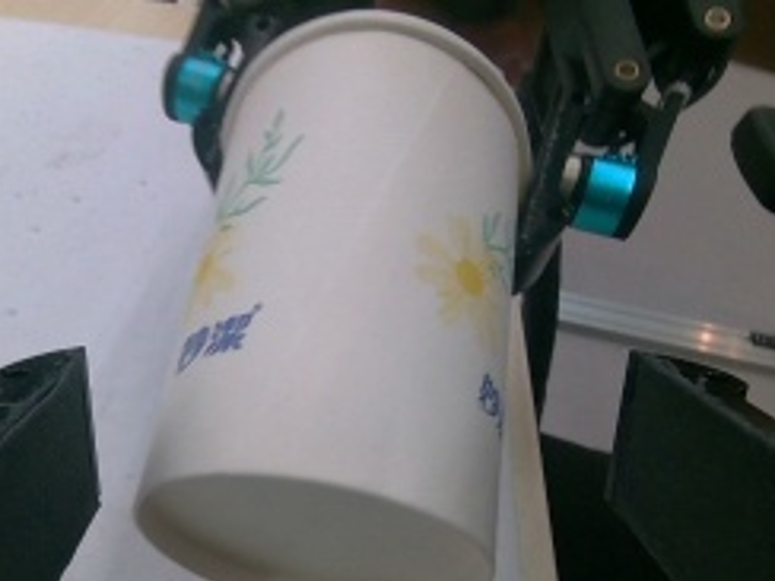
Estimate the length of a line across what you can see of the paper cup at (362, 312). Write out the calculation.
Real span ≈ 5.5 cm
Edges: (191, 297), (507, 325)
Apparent span = √((507 − 191)² + (325 − 297)²) = 317 px
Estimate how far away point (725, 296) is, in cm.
119.3
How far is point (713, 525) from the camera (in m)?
0.08
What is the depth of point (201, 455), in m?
0.10
